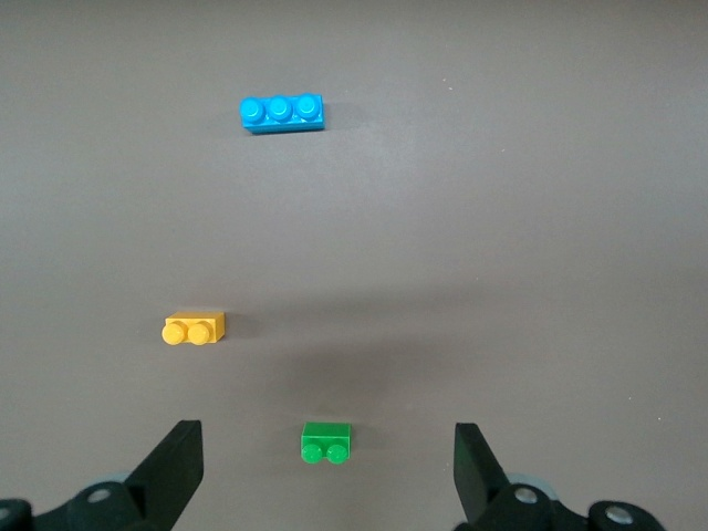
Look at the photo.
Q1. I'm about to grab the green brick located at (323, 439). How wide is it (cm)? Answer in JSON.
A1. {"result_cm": 6.3}

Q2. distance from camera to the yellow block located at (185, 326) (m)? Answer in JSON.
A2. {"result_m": 0.527}

